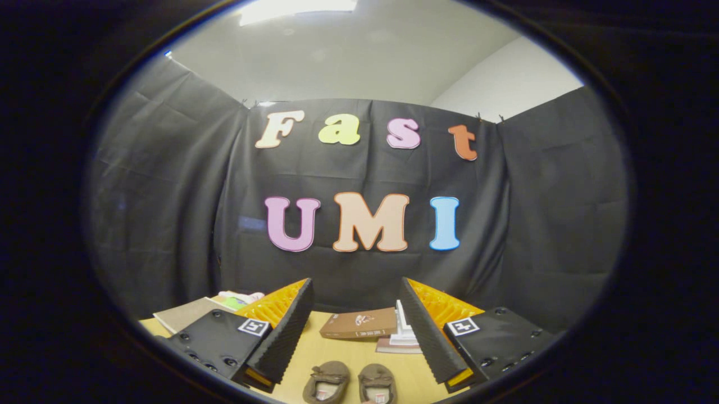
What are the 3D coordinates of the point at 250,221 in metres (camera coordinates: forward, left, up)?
(0.893, 0.632, -0.078)

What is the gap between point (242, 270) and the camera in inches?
32.66

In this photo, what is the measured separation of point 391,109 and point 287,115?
2.317ft

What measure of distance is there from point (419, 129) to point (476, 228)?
74.5cm

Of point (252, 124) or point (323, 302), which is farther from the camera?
point (252, 124)

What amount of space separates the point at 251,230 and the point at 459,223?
113.4 centimetres

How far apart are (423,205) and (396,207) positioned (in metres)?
0.145

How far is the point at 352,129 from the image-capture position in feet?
3.284

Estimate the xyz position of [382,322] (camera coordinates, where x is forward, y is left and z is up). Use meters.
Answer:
(0.508, -0.062, -0.441)

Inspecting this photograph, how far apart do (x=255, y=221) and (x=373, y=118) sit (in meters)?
0.996

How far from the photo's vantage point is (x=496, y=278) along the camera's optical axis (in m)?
0.767

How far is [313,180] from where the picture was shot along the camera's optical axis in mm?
949

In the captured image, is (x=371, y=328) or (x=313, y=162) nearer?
(x=371, y=328)

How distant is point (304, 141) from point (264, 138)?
0.306 m

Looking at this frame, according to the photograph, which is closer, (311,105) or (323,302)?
(323,302)

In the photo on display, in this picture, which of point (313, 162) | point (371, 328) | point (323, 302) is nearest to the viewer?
point (371, 328)

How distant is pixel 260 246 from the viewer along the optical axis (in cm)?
87.2

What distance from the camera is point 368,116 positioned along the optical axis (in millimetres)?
1030

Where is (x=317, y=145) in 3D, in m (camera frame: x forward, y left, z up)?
(0.991, 0.269, 0.428)

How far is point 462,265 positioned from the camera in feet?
2.689

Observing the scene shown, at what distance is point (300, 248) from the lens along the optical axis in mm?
892

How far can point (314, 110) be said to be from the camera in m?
1.056

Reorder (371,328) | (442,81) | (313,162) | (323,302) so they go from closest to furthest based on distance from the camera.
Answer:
(371,328) → (323,302) → (313,162) → (442,81)
